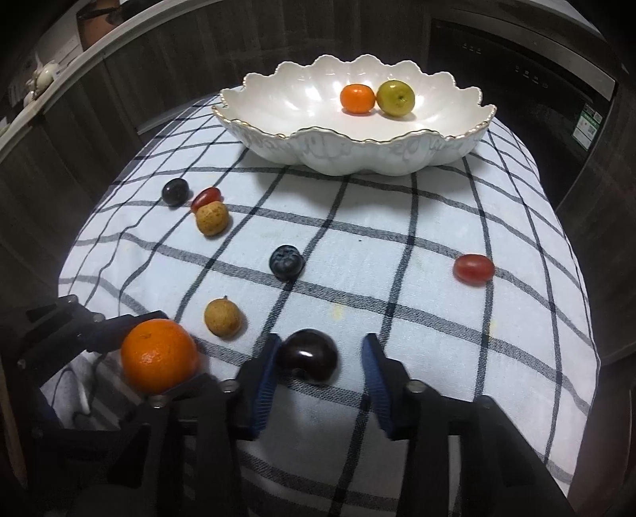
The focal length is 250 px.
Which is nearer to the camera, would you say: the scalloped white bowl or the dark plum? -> the dark plum
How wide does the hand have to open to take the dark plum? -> 28 millimeters
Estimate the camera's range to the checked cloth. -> 156 millimeters
